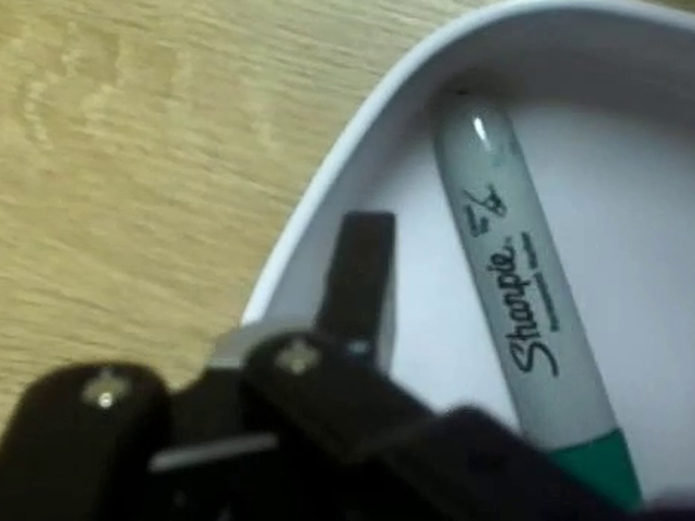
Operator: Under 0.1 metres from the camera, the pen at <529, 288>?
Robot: No.
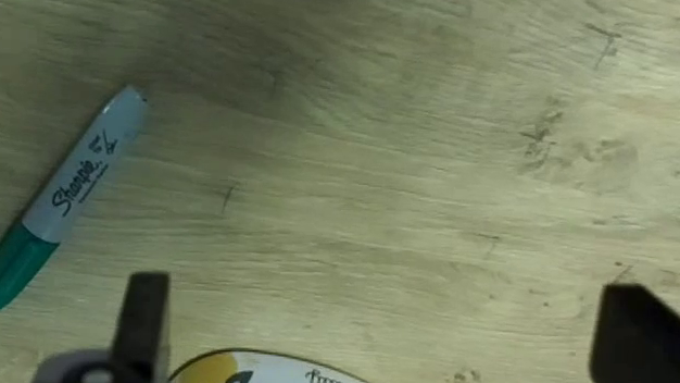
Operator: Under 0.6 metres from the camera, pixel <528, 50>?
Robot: Yes.
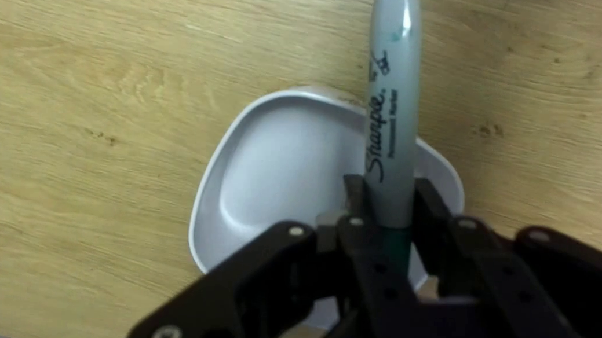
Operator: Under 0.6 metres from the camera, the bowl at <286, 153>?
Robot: Yes.
